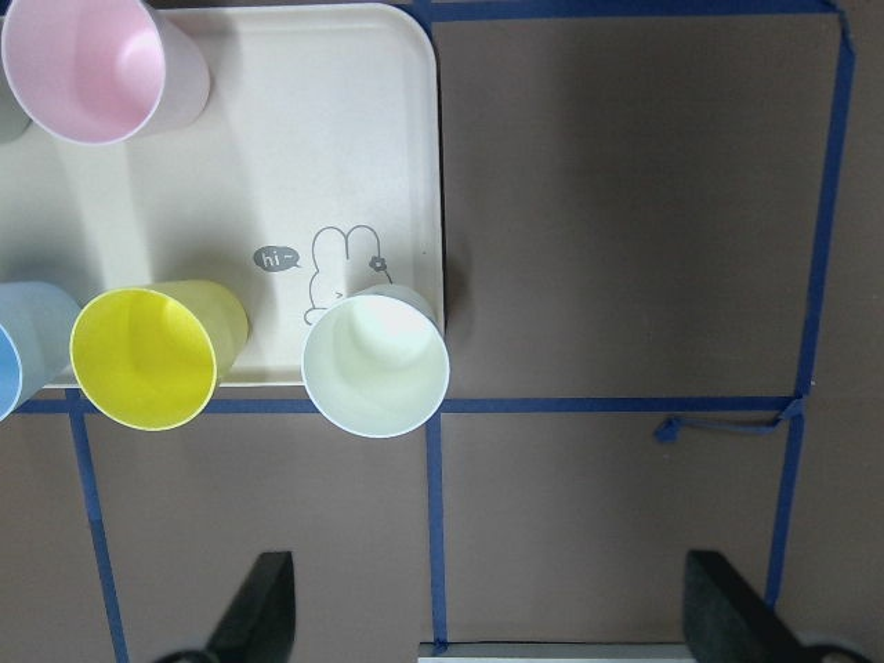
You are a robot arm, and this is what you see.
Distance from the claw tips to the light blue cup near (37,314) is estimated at 32.6 centimeters.
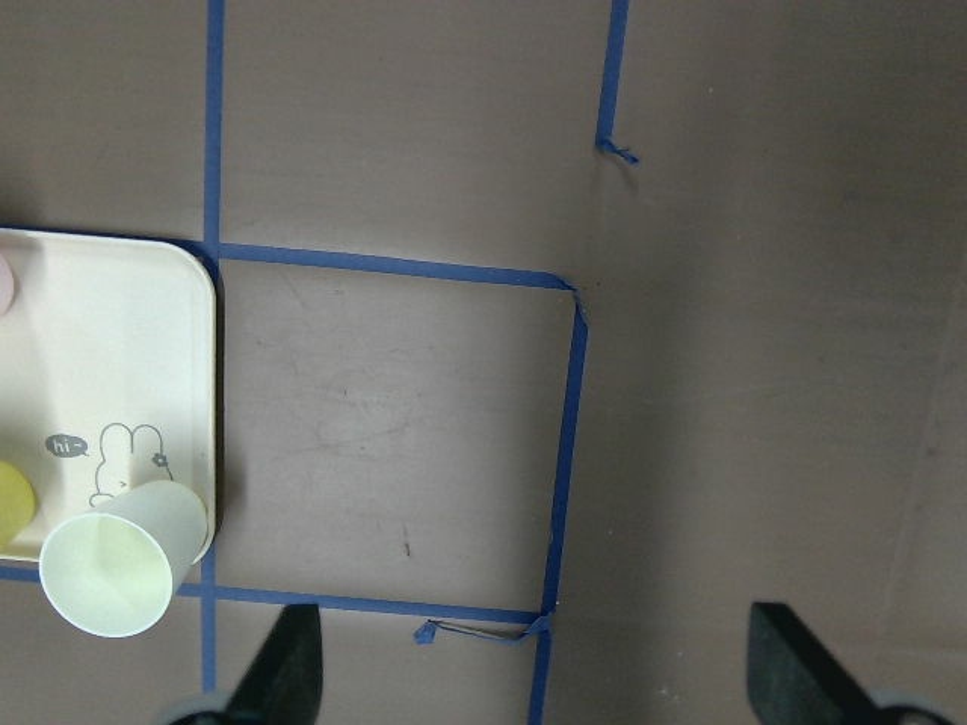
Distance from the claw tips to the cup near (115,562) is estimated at 36.6 centimeters.
